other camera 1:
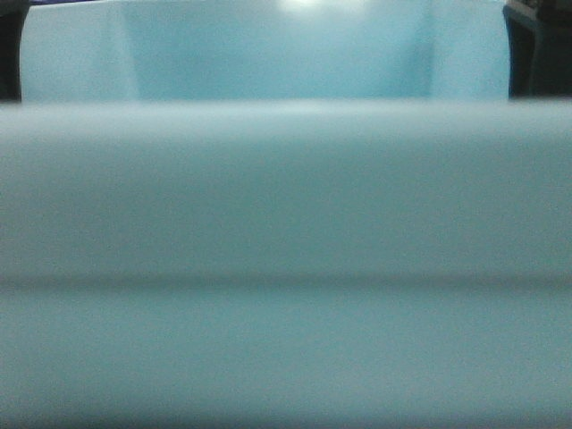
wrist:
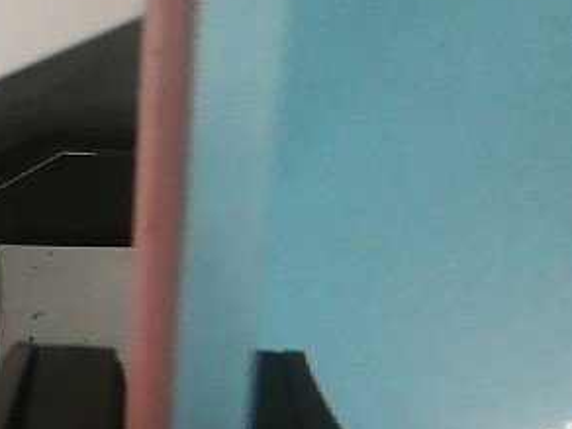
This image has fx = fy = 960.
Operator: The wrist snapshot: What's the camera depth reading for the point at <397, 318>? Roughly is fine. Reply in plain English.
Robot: Estimated at 19 cm.
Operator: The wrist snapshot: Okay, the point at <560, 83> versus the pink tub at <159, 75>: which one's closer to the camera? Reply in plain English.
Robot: The pink tub at <159, 75>, by the look of it.
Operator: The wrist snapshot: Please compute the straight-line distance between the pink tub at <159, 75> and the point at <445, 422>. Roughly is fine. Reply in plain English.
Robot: 13 cm or so.
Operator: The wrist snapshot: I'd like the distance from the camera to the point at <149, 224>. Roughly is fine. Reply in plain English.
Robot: Around 9 cm.
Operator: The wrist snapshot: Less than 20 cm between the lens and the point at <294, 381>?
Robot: yes
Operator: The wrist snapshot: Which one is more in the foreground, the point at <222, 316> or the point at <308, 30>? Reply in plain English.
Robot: Should be the point at <222, 316>.
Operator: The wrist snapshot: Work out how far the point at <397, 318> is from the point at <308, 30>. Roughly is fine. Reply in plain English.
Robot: About 6 cm, straight-line.
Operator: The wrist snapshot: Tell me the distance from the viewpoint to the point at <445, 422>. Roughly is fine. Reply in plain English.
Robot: Somewhere near 20 cm.
